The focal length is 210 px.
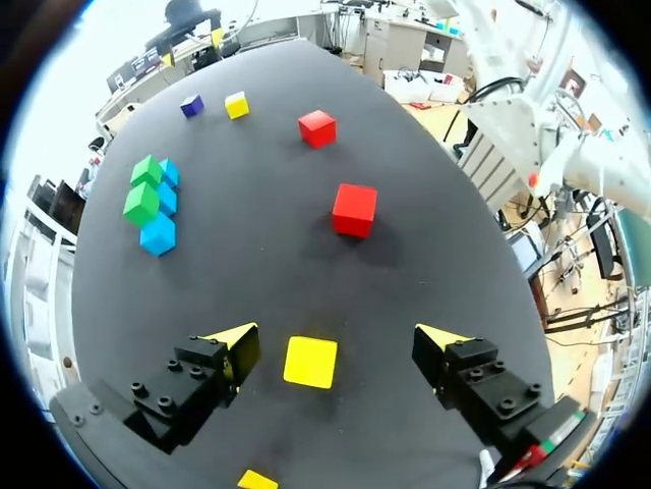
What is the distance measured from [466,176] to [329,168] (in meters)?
0.17

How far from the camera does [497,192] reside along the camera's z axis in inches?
16.31

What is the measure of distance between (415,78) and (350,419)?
2.09m

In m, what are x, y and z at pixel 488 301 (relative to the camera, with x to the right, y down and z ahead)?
(0.144, 0.049, 0.160)

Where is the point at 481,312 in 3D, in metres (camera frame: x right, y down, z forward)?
(0.134, 0.058, 0.157)

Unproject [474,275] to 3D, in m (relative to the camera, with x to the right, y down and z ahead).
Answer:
(0.130, 0.025, 0.170)

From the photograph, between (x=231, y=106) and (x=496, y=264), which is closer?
(x=496, y=264)

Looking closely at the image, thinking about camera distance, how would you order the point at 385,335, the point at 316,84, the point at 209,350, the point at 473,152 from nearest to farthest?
the point at 209,350 < the point at 385,335 < the point at 316,84 < the point at 473,152

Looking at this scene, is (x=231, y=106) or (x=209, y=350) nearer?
(x=209, y=350)

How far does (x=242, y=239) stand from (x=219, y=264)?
3.2cm

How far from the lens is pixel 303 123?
201mm

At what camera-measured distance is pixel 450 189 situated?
0.20 m

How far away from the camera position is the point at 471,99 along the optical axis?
346 millimetres

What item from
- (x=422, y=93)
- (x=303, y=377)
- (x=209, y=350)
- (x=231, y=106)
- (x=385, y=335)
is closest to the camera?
(x=209, y=350)

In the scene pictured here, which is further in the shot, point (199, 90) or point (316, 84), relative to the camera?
point (199, 90)

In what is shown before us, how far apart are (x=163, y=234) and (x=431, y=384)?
0.796 ft

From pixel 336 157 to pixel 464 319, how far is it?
0.676ft

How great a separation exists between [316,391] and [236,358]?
0.294 ft

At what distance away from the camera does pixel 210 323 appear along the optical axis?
0.15 metres

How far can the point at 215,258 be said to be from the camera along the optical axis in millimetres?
176

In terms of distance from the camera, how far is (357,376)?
0.14 m

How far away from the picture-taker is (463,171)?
0.710 feet

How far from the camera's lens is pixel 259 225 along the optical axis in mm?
188
